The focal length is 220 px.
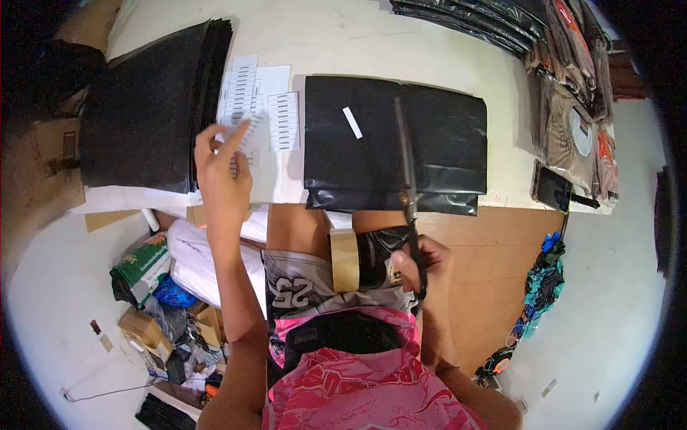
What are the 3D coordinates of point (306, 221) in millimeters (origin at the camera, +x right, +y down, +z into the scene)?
(-56, -2, 413)

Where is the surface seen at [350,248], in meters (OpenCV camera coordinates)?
(0.027, 0.047, 0.399)

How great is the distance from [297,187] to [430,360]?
385 mm

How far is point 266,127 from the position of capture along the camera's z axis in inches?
11.33

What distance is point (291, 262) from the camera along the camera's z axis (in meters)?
0.401

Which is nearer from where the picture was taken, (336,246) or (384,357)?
(384,357)

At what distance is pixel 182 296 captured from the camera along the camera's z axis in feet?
3.820

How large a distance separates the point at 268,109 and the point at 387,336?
1.545 ft

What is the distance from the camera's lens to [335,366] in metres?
0.271

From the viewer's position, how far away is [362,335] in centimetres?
40.4

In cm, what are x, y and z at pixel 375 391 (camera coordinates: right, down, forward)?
(4.9, 20.8, 21.0)

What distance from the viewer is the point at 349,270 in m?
0.392

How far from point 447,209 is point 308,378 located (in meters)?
0.312

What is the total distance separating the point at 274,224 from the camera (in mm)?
409

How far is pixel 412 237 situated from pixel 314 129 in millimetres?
187

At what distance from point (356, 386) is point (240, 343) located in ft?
0.626

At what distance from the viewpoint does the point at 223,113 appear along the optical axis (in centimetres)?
28.0

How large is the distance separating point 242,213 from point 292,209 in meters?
0.147

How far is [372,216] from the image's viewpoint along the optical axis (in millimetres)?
440
